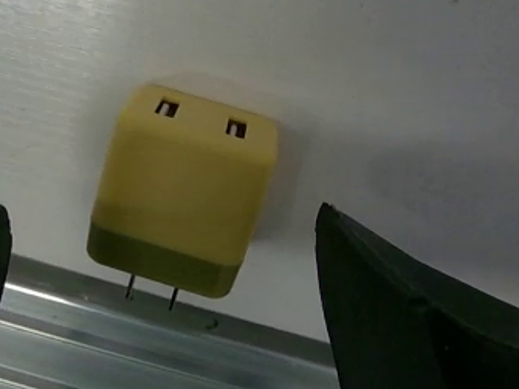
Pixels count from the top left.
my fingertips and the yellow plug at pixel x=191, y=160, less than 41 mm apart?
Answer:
Yes
